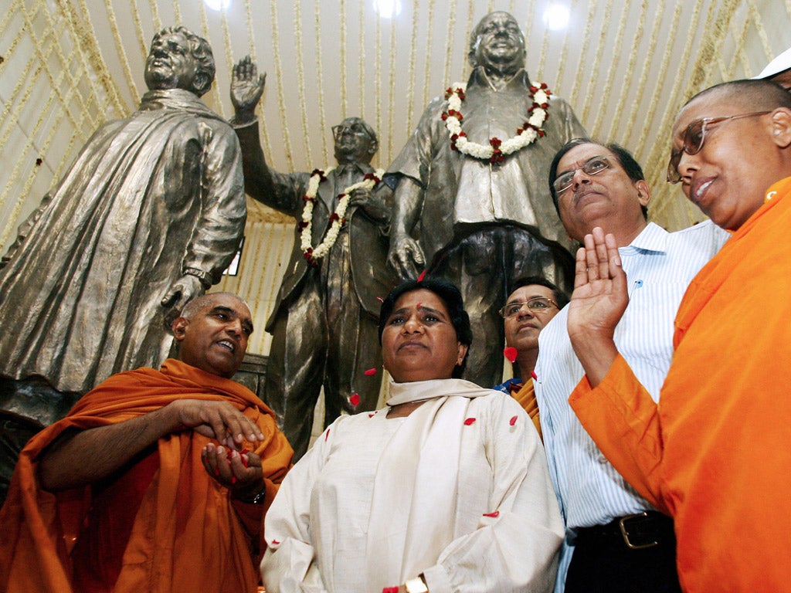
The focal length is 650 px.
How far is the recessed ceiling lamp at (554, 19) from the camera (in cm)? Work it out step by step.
Edge pixels: (556, 3), (556, 31)
Real size ≈ 20.2 cm
Size in pixels = 31 − 3 = 28 px
Depth = focal length × real size ÷ size in pixels = 650 × 20.2 ÷ 28 = 468.9 cm
